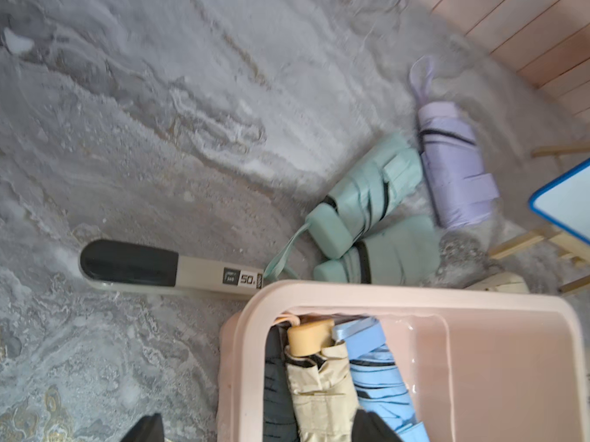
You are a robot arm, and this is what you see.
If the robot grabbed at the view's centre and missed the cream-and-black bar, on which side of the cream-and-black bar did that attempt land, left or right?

Right.

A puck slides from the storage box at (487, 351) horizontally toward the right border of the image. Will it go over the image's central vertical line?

No.

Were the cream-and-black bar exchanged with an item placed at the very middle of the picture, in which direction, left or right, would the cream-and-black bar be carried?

Right.

